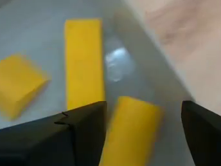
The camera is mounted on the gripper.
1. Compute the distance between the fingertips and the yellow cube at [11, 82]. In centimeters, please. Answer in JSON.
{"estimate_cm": 9}
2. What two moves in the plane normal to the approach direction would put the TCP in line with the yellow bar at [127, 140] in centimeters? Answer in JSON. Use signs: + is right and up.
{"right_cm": -1, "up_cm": -2}
